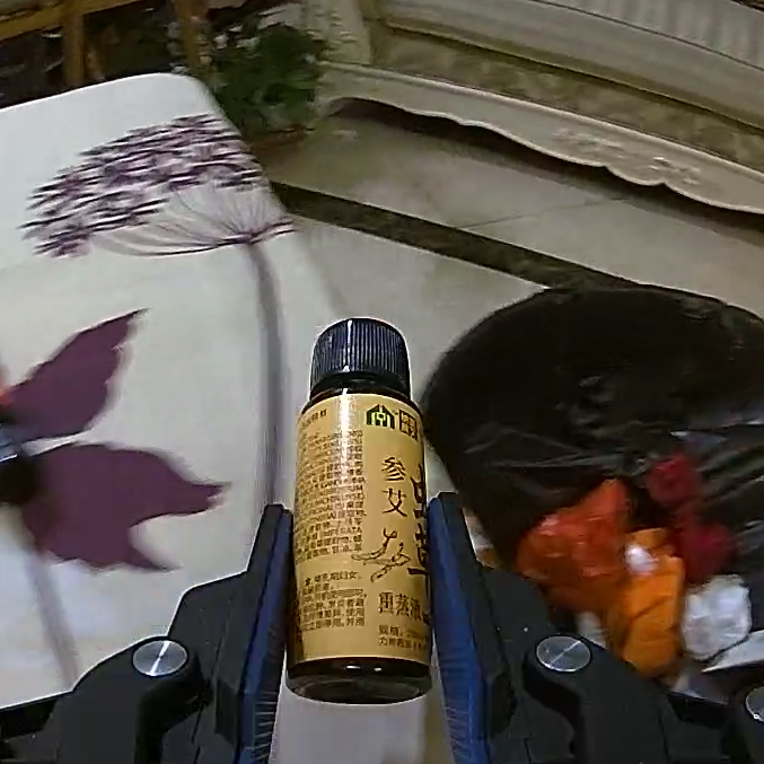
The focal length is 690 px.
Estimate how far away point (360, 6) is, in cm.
142.7
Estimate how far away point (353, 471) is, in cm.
11.1
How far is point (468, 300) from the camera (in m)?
1.225
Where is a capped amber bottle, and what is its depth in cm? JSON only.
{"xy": [359, 523], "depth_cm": 10.6}
